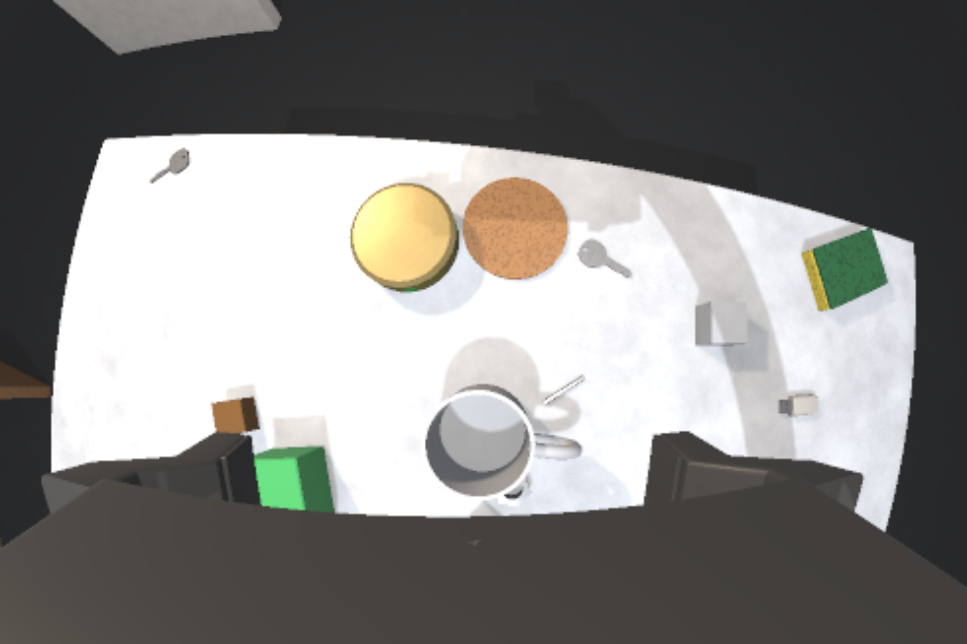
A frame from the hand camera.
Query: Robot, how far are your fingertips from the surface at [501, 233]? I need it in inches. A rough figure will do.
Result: The fingertips are 12 in from the surface at [501, 233].
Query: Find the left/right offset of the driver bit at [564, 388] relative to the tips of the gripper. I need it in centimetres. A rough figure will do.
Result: Best guess: 9 cm to the right.
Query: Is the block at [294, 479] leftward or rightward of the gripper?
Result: Left, I think.
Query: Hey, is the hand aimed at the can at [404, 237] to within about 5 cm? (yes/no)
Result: no
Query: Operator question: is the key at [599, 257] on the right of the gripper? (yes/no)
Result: yes
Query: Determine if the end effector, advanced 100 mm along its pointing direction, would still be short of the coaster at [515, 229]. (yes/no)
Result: yes
